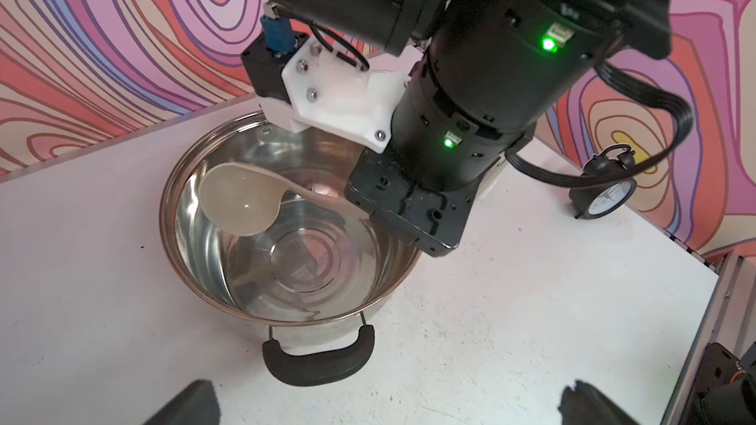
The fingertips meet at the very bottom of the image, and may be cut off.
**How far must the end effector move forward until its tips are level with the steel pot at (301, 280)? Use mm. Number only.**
284

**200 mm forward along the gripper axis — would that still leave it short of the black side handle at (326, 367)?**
no

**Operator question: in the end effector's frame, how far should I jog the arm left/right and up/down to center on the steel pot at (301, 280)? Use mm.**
left: 108 and down: 190

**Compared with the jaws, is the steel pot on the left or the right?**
left

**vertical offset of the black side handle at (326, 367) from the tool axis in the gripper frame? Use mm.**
down: 133

